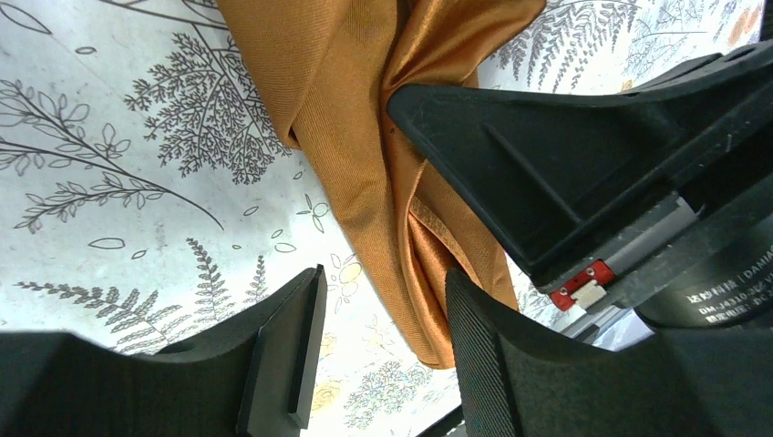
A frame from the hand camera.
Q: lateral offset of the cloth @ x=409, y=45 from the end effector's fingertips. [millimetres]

right: 10

